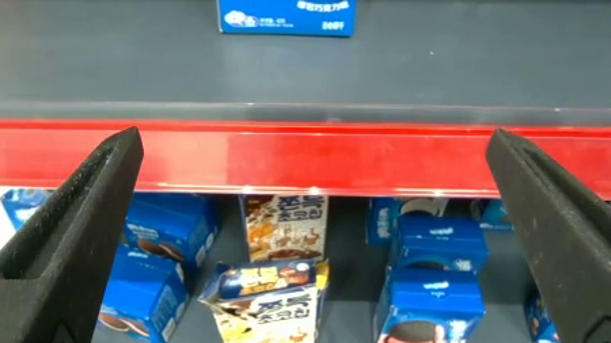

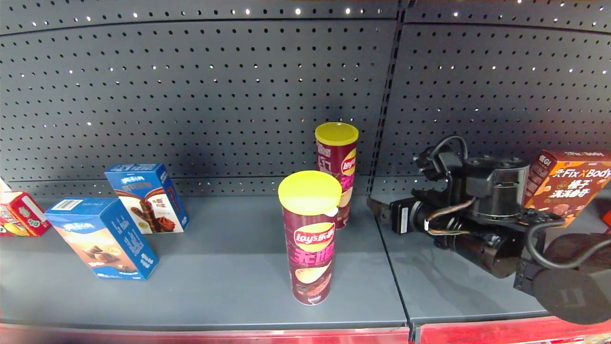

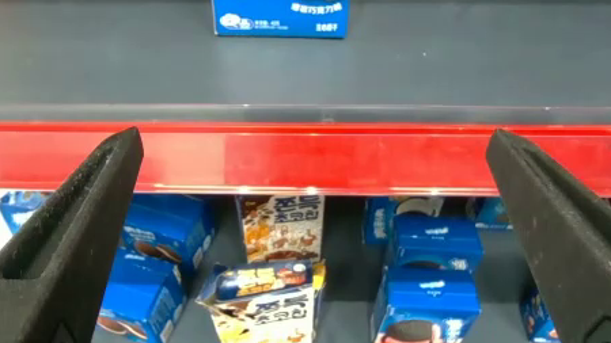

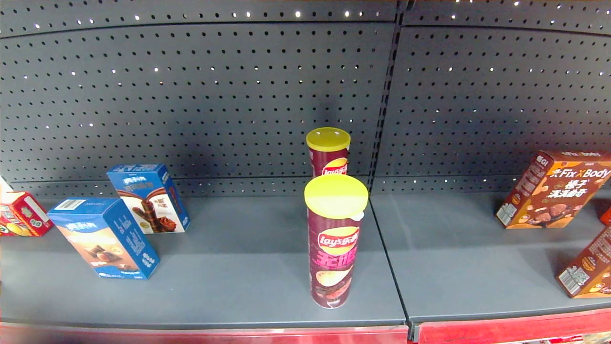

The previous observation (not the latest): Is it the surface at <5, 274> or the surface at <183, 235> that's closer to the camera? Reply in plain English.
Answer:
Between the surface at <5, 274> and the surface at <183, 235>, the lens is nearest to the surface at <5, 274>.
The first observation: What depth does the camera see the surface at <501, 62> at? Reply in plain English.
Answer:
Looking through the camera, the surface at <501, 62> is about 26.5 centimetres away.
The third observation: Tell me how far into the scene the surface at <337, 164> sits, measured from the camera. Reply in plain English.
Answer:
The photo places the surface at <337, 164> at a depth of 23.9 centimetres.
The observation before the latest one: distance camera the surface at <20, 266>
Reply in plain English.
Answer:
Relative to the camera, the surface at <20, 266> sits at a depth of 7.8 centimetres.
